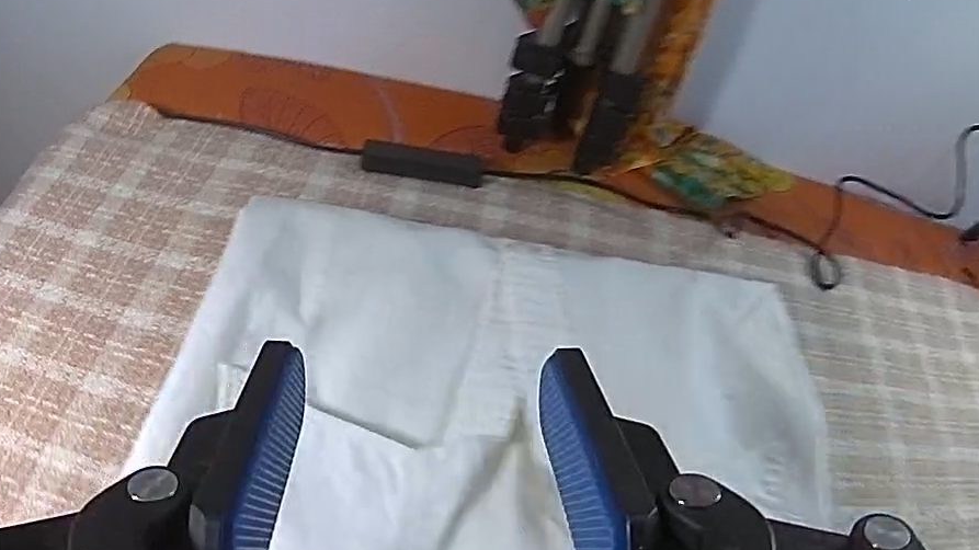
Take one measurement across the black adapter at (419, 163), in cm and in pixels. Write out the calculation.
True size ≈ 7.5 cm
Opposite edges: (358, 154), (484, 173)
Size in pixels = √((484 - 358)² + (173 - 154)²) = 127 px
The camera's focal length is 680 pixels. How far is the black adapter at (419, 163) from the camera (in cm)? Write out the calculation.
Depth = focal length × true size / size in pixels = 680 × 7.5 / 127 = 40.2 cm
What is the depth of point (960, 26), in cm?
33.8
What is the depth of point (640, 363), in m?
0.312
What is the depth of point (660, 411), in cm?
29.0
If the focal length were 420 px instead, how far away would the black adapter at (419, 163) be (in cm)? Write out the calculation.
Depth = focal length × true size / size in pixels = 420 × 7.5 / 127 = 24.8 cm
